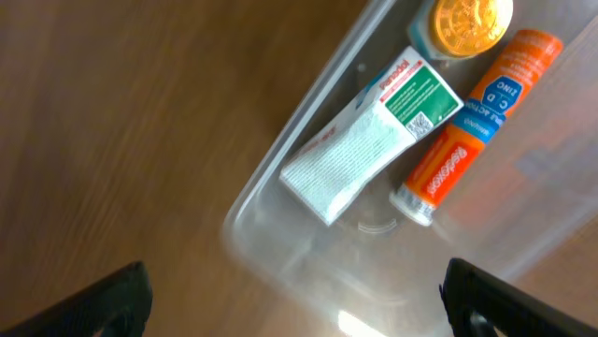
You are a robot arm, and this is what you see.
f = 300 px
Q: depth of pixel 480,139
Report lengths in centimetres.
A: 19.6 cm.
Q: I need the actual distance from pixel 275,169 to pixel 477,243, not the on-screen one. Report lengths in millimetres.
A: 182 mm.
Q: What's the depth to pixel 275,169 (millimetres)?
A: 254 mm.
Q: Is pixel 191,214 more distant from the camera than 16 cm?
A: Yep.
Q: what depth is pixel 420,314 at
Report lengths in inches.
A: 11.0 in.
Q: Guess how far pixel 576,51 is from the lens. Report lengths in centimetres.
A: 20.5 cm.
